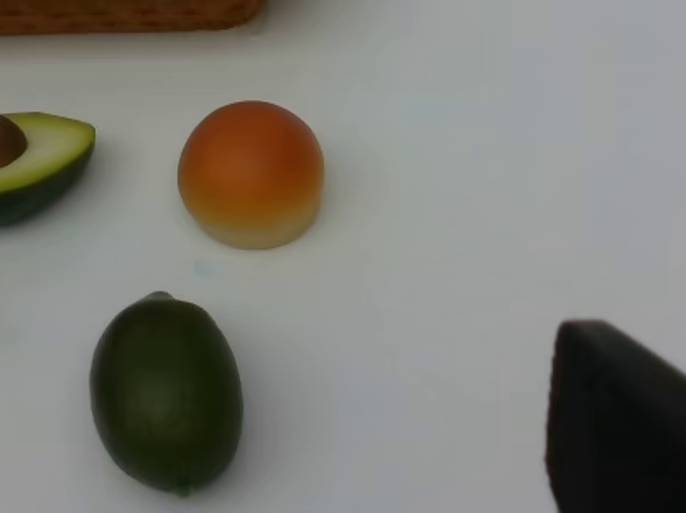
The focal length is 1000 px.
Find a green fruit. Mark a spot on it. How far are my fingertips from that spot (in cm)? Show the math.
Where the fingertips would meet: pixel (218, 369), depth ≈ 12.0 cm
Green fruit: pixel (168, 390), depth ≈ 35.1 cm
Forward = object depth - fingertip depth = 35.1 - 12.0 = 23.1 cm
Right of the fingertips ≈ -1.3 cm
Down from the fingertips ≈ 6.5 cm
Total distance = √(forward² + right² + down²) = √(23.1² + (-1.3)² + 6.5²) = 24.0 cm
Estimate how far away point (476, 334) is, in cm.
42.4
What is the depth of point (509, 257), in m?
0.448
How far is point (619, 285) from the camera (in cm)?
43.7
